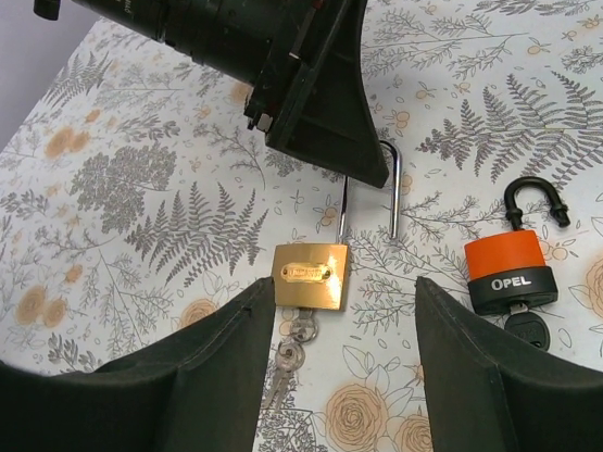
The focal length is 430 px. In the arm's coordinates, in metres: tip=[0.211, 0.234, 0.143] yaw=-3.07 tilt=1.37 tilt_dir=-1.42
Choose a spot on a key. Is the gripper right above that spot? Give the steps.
Key: pixel (290, 353)
Where the gripper would land: (429, 358)
Error right in the image ≈ -0.095 m
Error up in the image ≈ 0.010 m
Image right, in the arm's axes = (cos(yaw), sin(yaw)) = (cos(-3.07), sin(-3.07)) = (-0.997, -0.072)
Image up, in the arm's axes = (-sin(yaw), cos(yaw)) = (0.072, -0.997)
Move = error right · image right + error up · image up = -0.095 · (-0.997, -0.072) + 0.010 · (0.072, -0.997) = (0.095, -0.003) m
New position = tip + move = (0.211, 0.234) + (0.095, -0.003) = (0.306, 0.231) m
Length of the move = √(0.095² + (-0.003)²) = 0.095 m
Lined up (within 0.02 m)? 0.095 ≥ 0.02, so no
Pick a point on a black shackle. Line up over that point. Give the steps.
Black shackle: pixel (558, 210)
Where the gripper would land: (429, 358)
Error right in the image ≈ 0.088 m
Error up in the image ≈ 0.079 m
Image right, in the arm's axes = (cos(yaw), sin(yaw)) = (cos(-3.07), sin(-3.07)) = (-0.997, -0.072)
Image up, in the arm's axes = (-sin(yaw), cos(yaw)) = (0.072, -0.997)
Move = error right · image right + error up · image up = 0.088 · (-0.997, -0.072) + 0.079 · (0.072, -0.997) = (-0.082, -0.085) m
New position = tip + move = (0.211, 0.234) + (-0.082, -0.085) = (0.129, 0.149) m
Length of the move = √((-0.082)² + (-0.085)²) = 0.118 m
Lined up before moving (within 0.02 m)? 0.118 ≥ 0.02, so no
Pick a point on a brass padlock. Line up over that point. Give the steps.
Brass padlock: pixel (310, 272)
Where the gripper would land: (429, 358)
Error right in the image ≈ -0.074 m
Error up in the image ≈ 0.060 m
Image right, in the arm's axes = (cos(yaw), sin(yaw)) = (cos(-3.07), sin(-3.07)) = (-0.997, -0.072)
Image up, in the arm's axes = (-sin(yaw), cos(yaw)) = (0.072, -0.997)
Move = error right · image right + error up · image up = -0.074 · (-0.997, -0.072) + 0.060 · (0.072, -0.997) = (0.078, -0.054) m
New position = tip + move = (0.211, 0.234) + (0.078, -0.054) = (0.289, 0.180) m
Length of the move = √(0.078² + (-0.054)²) = 0.095 m
Lined up before moving (within 0.02 m)? 0.095 ≥ 0.02, so no
